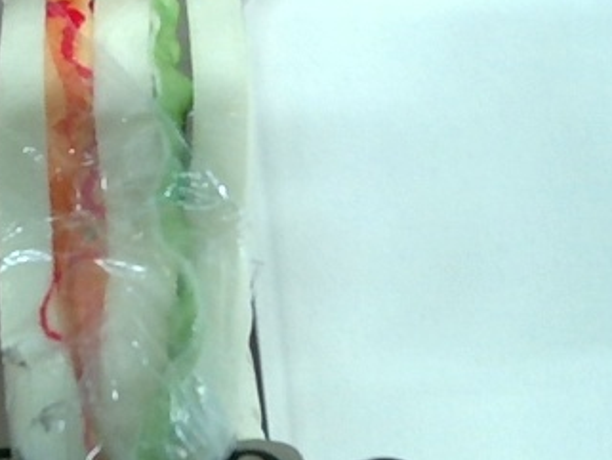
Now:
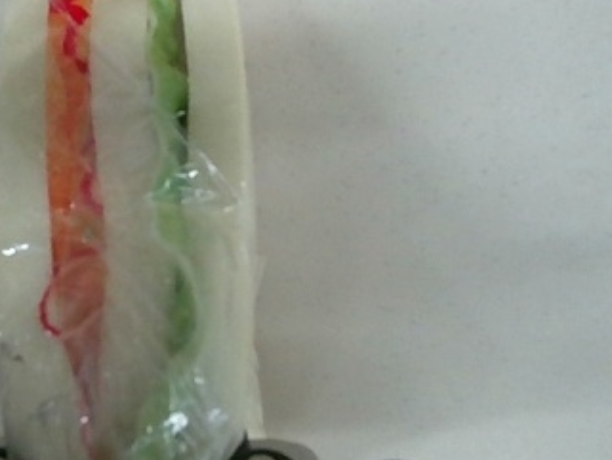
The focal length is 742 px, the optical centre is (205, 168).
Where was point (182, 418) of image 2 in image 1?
moved
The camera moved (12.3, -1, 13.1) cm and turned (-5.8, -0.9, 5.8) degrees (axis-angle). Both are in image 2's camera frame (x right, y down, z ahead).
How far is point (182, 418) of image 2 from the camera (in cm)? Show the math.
Same point in image 1: it moved, so can't triangulate
Depth ~ 11.3 cm
